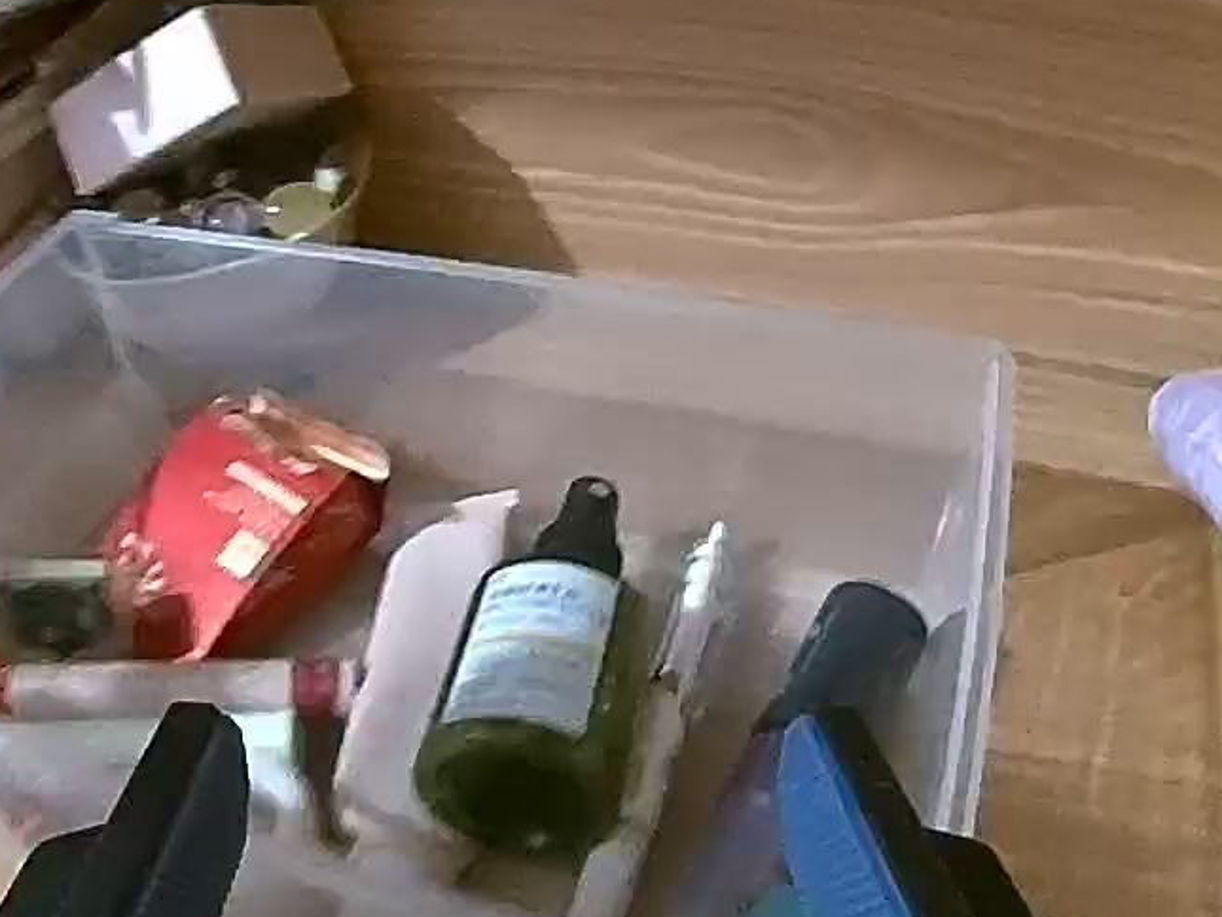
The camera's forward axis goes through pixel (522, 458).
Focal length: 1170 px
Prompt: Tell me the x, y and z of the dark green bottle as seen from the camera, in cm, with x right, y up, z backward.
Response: [0.5, -5.4, -21.6]

